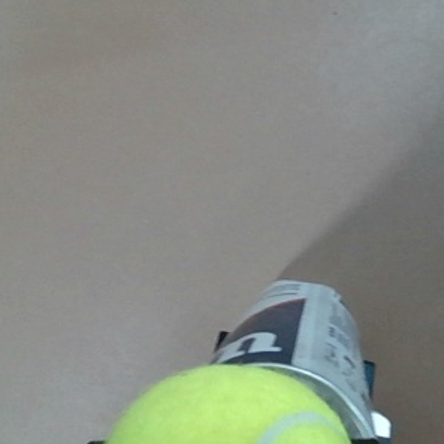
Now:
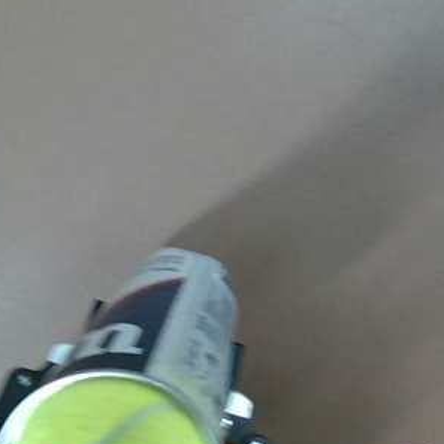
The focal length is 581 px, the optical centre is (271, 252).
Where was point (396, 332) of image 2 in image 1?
out of view
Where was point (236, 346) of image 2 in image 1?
[368, 364]
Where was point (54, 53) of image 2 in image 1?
[155, 112]
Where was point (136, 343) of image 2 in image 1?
[275, 344]
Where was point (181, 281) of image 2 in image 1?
[303, 301]
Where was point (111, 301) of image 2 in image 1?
[236, 327]
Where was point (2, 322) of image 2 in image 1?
[128, 376]
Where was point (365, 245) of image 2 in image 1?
out of view
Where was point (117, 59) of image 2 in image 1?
[213, 108]
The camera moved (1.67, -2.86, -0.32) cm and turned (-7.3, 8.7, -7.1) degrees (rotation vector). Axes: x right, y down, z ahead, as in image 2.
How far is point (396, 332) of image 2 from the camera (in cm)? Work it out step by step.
Same point in image 1: out of view, so can't triangulate
Depth ≈ 40.1 cm
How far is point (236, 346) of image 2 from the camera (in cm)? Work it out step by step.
Same point in image 1: (368, 364)
Lens distortion: small
With the camera's turn undone = (368, 364) rotated by (7.3, -8.7, 7.1) degrees = (269, 293)
Disparity in y = 293 - 346 = -53 px
Pixels from centre = 293 - 252 = 41 px
Depth = (focal length × move down - pixels from centre × move ahead) / disparity = (581 × (-2.86) - 41 × (-0.32)) / (-53) = (-1661.66 - (-13.12)) / (-53) = -1648.54 / (-53) = 31.1 cm
